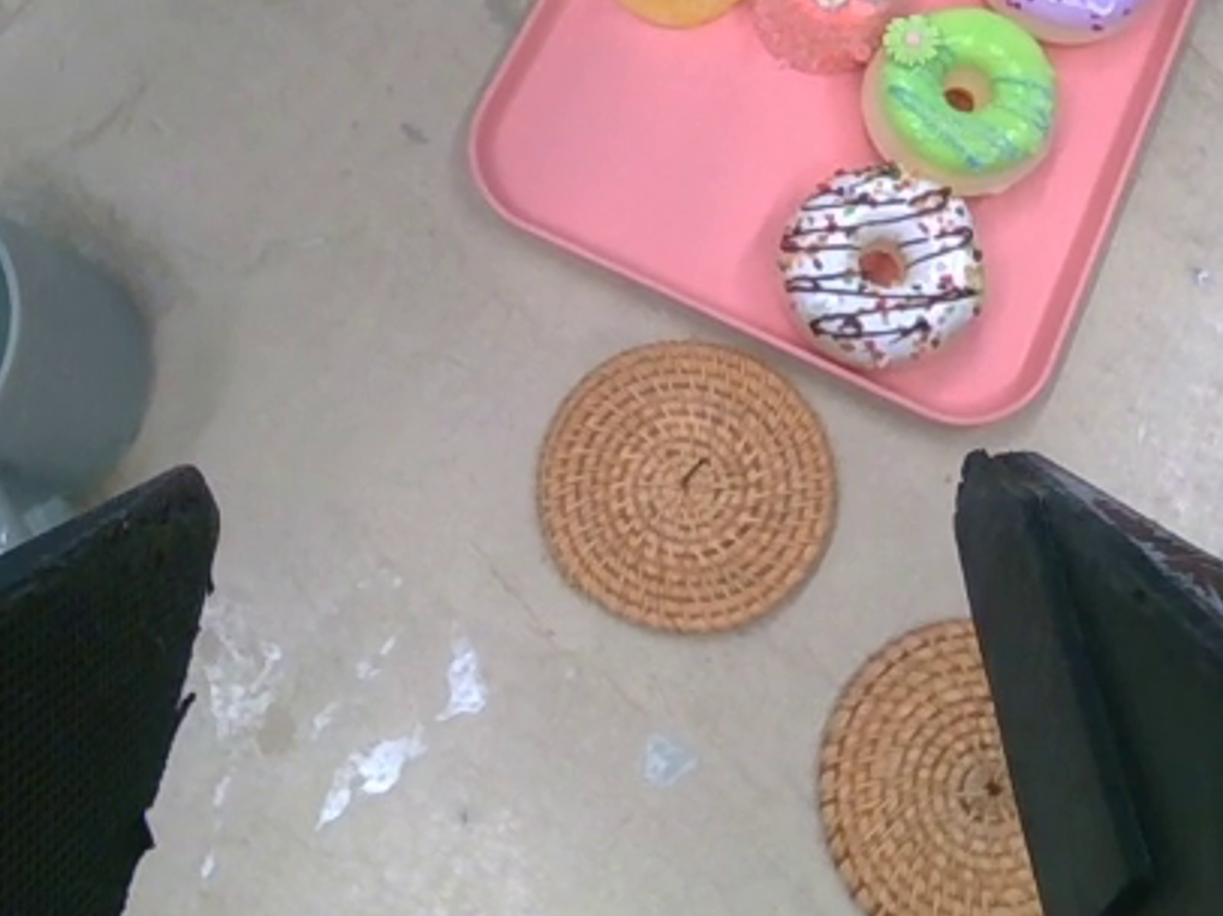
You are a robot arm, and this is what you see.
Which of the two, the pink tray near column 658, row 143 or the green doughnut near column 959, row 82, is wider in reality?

the pink tray

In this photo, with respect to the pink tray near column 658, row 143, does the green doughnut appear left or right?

right

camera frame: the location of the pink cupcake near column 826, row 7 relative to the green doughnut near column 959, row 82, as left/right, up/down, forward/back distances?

left: 4.7 centimeters, up: 2.6 centimeters and back: 0.2 centimeters

